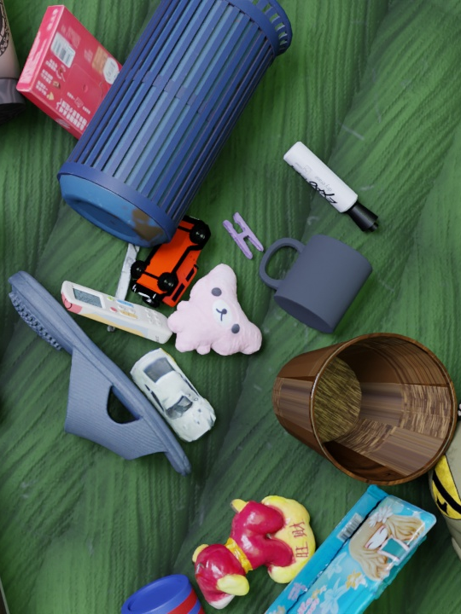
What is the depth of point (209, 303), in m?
0.78
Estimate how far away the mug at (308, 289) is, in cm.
82.0
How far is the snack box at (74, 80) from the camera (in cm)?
77.8
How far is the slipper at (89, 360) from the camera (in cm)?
77.2
